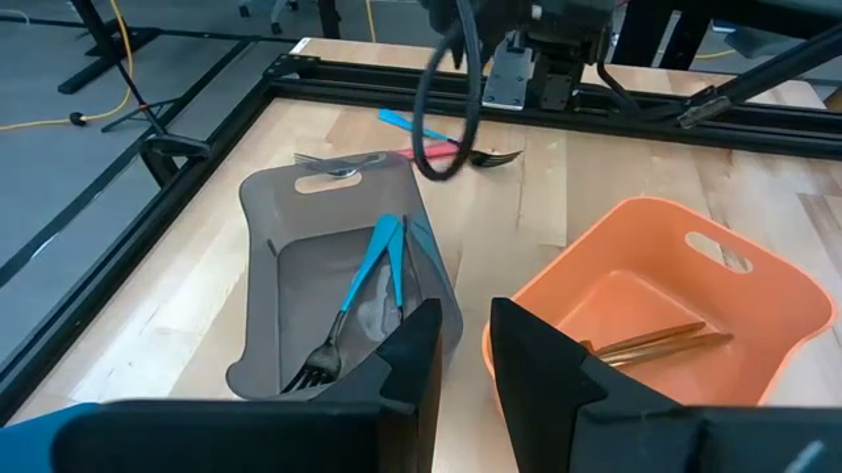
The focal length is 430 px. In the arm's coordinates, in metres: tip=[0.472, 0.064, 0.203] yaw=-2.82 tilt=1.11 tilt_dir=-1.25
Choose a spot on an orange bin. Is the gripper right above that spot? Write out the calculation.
Orange bin: pixel (737, 275)
Where the gripper would land: below the picture
Gap right in the picture ~ 0.213 m
Gap up in the picture ~ 0.129 m
Picture right, in the arm's axes = (cos(yaw), sin(yaw)) = (cos(-2.82), sin(-2.82)) = (-0.949, -0.316)
Picture up, in the arm's axes = (-sin(yaw), cos(yaw)) = (0.316, -0.949)
Move = gap right * picture right + gap up * picture up = 0.213 * (-0.949, -0.316) + 0.129 * (0.316, -0.949) = (-0.161, -0.190) m
Target = tip + move = (0.472, 0.064) + (-0.161, -0.190) = (0.311, -0.126) m
Length of the move = sqrt((-0.161)**2 + (-0.190)**2) = 0.249 m
Lined up (within 0.02 m)? 0.249 >= 0.02, so no
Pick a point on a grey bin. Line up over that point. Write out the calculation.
Grey bin: pixel (263, 250)
Where the gripper would land: below the picture
Gap right in the picture ~ -0.159 m
Gap up in the picture ~ 0.197 m
Picture right, in the arm's axes = (cos(yaw), sin(yaw)) = (cos(-2.82), sin(-2.82)) = (-0.949, -0.316)
Picture up, in the arm's axes = (-sin(yaw), cos(yaw)) = (0.316, -0.949)
Move = gap right * picture right + gap up * picture up = -0.159 * (-0.949, -0.316) + 0.197 * (0.316, -0.949) = (0.213, -0.137) m
Target = tip + move = (0.472, 0.064) + (0.213, -0.137) = (0.685, -0.073) m
Length of the move = sqrt(0.213**2 + (-0.137)**2) = 0.253 m
Lined up already (within 0.02 m)? 0.253 >= 0.02, so no
